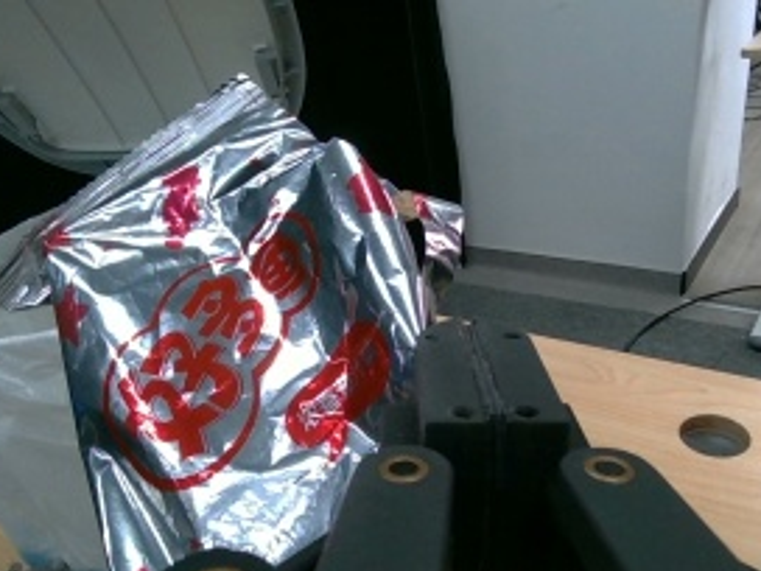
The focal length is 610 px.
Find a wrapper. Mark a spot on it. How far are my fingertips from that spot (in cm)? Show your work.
Where the fingertips would meet: pixel (464, 370), depth ≈ 11.2 cm
Wrapper: pixel (242, 300), depth ≈ 14.1 cm
Forward = object depth − fingertip depth = 14.1 − 11.2 = 2.9 cm
Right of the fingertips ≈ -4.9 cm
Down from the fingertips ≈ -1.4 cm
Total distance = √(forward² + right² + down²) = √(2.9² + (-4.9)² + (-1.4)²) = 5.9 cm
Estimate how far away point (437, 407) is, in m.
0.082
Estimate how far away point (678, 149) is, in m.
1.621
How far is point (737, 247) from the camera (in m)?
2.003
